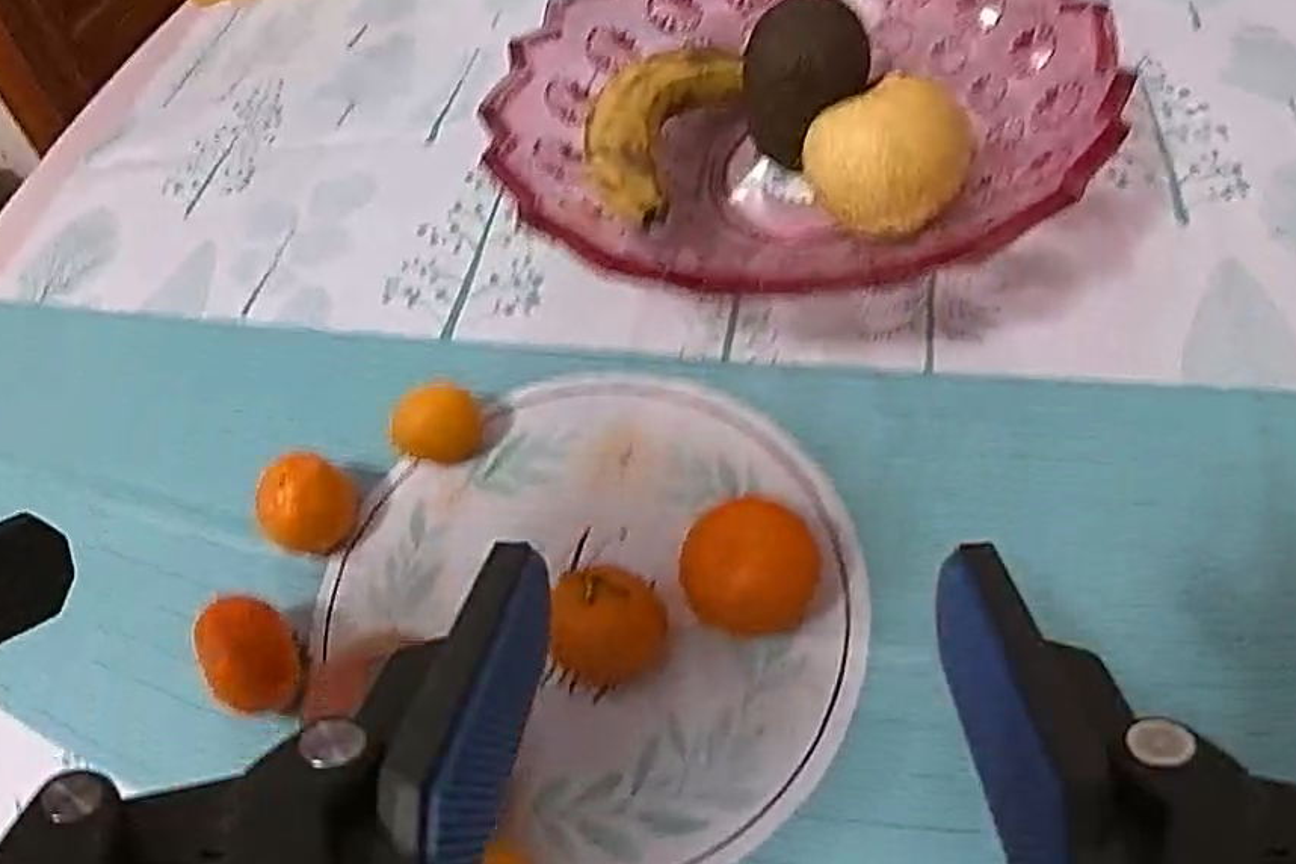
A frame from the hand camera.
[request] A sideways reach starts at the banana and ends at the yellow pear. Which image direction is that, right or left? Answer in JSON.
[reply] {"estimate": "right"}
[request] Which direction, left or right, should a viewer glance to move from the banana over to the yellow pear in this picture? Answer in JSON.
[reply] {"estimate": "right"}
